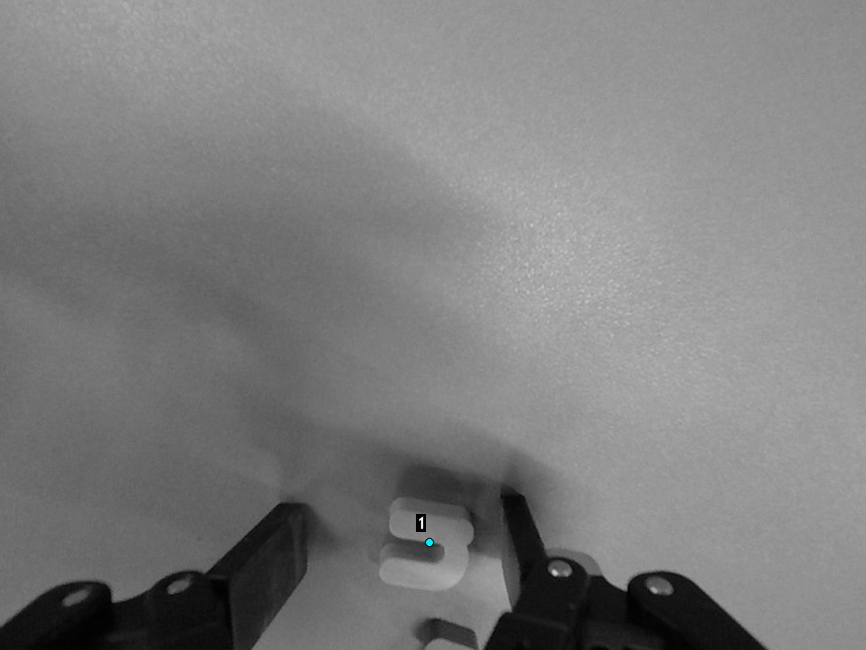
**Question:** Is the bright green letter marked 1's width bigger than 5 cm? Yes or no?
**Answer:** No.

